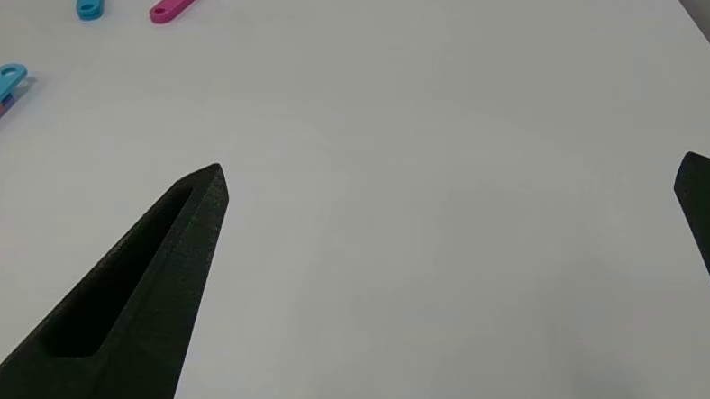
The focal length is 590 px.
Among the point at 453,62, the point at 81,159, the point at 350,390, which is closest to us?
the point at 350,390

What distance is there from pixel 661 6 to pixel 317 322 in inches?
16.50

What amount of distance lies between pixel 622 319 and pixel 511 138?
0.456 ft

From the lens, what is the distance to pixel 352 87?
403mm

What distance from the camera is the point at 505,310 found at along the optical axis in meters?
0.260

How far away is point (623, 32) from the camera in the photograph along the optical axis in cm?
44.8

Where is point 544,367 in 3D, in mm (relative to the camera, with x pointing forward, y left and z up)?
(237, -79, -70)

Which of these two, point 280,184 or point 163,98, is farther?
point 163,98

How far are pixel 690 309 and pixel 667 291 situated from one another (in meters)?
0.013

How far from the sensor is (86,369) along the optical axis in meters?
0.080

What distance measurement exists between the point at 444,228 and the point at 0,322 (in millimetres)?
209

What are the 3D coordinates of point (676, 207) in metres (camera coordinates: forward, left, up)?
(0.302, -0.173, -0.004)

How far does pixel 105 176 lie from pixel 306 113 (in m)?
0.124

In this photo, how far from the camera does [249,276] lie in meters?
0.284

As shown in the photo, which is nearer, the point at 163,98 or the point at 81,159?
the point at 81,159

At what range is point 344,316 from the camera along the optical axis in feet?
0.864

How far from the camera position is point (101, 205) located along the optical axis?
32.8cm

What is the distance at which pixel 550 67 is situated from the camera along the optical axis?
0.415 meters

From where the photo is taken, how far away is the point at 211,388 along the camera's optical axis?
0.794ft

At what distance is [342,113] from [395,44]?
3.87 inches

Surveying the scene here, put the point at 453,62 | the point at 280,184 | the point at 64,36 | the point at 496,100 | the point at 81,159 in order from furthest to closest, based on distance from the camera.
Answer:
the point at 64,36 > the point at 453,62 > the point at 496,100 > the point at 81,159 > the point at 280,184

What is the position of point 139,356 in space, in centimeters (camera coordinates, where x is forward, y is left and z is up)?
(9.0, 3.2, -2.3)

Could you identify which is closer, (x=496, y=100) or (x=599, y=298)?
(x=599, y=298)
